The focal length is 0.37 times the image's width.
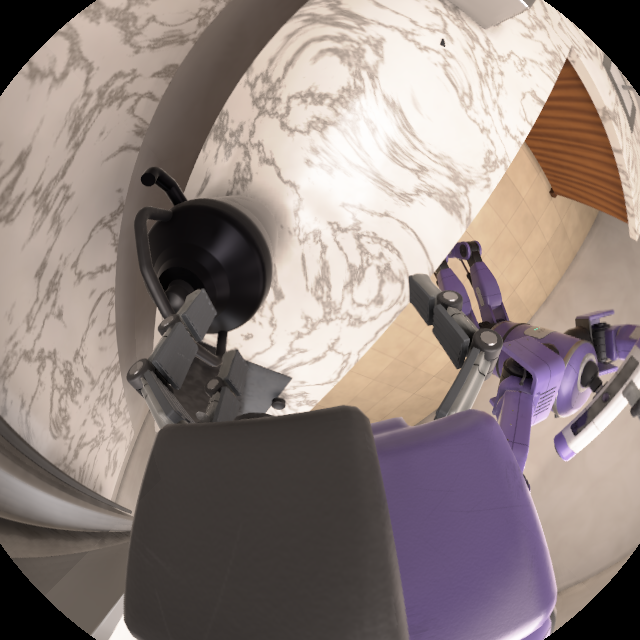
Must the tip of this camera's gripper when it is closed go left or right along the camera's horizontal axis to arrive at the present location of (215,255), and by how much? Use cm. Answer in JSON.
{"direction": "left", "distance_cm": 12.4}

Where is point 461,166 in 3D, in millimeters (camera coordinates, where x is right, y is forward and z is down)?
(333, 400, -361)

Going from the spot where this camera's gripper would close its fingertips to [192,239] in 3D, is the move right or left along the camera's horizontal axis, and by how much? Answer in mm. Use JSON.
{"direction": "left", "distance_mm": 153}

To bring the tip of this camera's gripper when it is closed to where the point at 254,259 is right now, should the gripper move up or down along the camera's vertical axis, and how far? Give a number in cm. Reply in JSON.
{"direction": "up", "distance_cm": 7.1}

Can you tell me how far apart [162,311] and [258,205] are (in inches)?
11.13

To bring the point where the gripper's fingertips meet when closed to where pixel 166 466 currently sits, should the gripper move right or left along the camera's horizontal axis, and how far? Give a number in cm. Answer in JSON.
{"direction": "left", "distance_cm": 1.6}

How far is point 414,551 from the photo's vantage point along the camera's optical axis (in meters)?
0.021

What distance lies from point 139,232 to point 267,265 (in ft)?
0.570

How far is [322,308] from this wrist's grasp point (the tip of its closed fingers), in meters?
0.461

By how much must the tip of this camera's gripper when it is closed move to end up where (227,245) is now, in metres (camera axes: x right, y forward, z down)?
(-0.110, 0.110, -0.085)

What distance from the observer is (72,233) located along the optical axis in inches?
10.32

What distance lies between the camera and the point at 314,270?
0.552m

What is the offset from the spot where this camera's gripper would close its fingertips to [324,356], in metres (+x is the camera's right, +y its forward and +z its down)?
(0.017, 0.559, 0.118)

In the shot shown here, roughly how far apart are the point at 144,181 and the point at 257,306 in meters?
0.239

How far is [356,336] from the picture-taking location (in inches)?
26.50

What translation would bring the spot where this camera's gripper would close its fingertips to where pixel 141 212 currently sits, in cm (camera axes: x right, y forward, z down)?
(-19.2, 3.3, -11.1)

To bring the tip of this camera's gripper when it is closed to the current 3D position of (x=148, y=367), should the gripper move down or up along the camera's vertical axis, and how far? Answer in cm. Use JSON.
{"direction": "down", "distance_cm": 2.7}

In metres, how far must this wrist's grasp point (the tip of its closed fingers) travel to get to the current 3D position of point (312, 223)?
0.392

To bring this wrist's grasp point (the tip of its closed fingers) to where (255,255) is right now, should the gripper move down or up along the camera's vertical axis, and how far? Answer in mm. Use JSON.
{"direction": "up", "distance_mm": 76}

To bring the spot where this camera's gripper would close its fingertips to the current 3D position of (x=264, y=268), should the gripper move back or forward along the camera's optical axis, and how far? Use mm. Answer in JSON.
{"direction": "forward", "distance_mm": 149}
